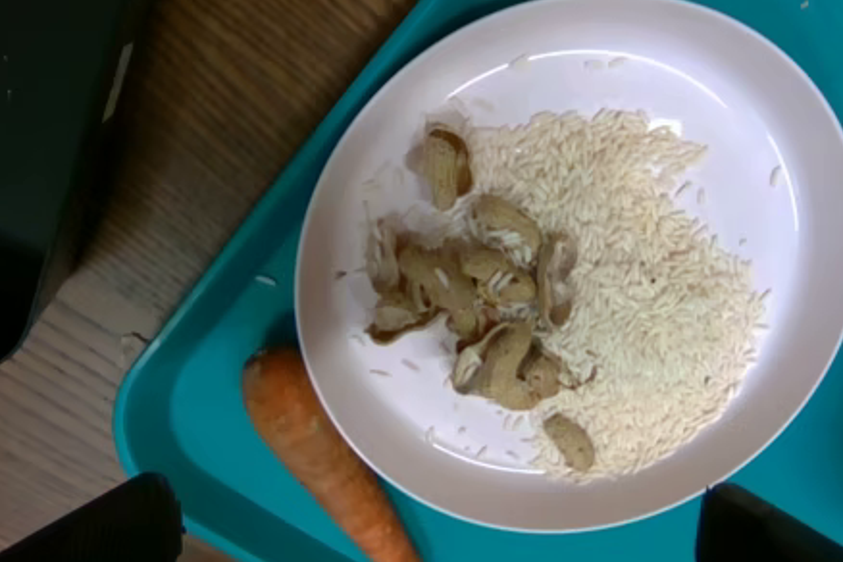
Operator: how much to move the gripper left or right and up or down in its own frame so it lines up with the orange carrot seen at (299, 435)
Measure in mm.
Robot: left: 46 and down: 61
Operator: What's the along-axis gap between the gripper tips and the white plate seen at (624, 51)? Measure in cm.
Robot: 13.3
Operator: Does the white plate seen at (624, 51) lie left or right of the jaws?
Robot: right
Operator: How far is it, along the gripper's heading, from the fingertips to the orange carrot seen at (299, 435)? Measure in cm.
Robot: 9.1
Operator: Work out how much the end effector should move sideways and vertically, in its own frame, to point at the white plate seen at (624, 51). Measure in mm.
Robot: right: 56 and up: 53
